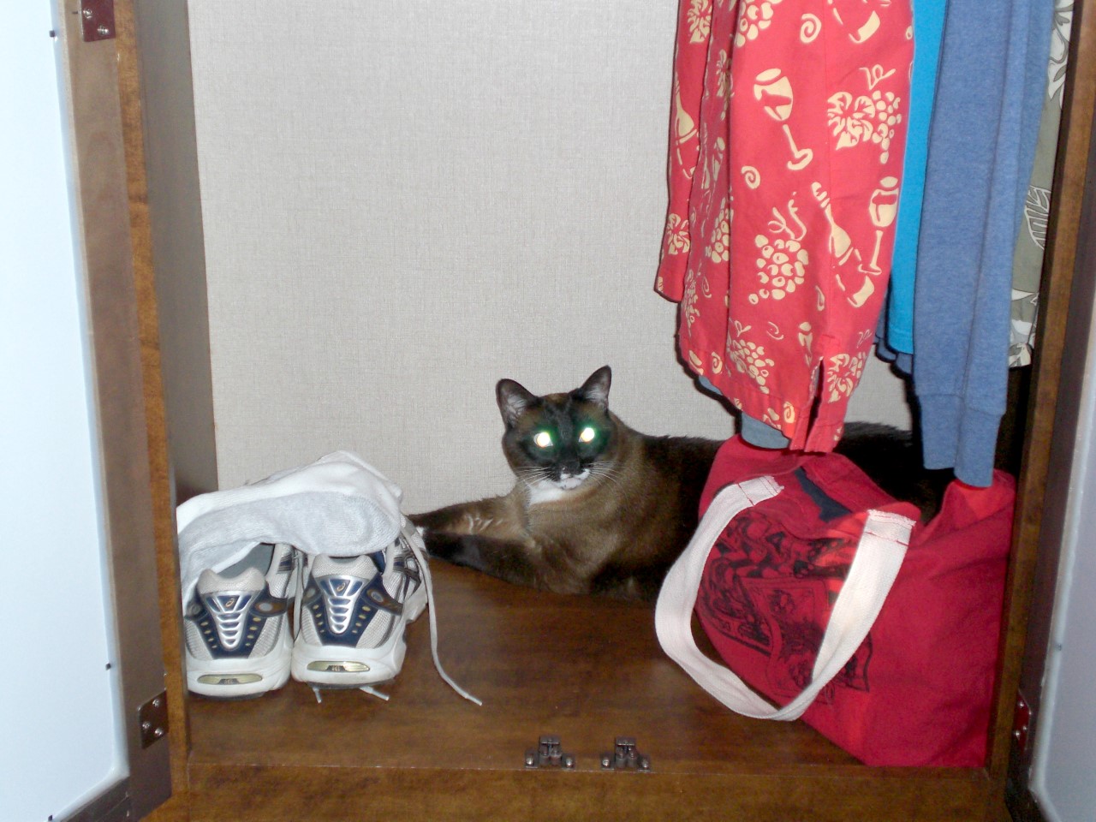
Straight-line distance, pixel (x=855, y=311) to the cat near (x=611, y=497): 55.4 cm.
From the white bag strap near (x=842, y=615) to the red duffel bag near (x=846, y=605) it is 0.9 cm.
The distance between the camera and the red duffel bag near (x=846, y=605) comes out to 110.5 cm.
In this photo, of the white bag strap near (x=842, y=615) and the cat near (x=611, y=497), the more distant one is the cat.
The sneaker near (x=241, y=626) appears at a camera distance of 119.7 cm.
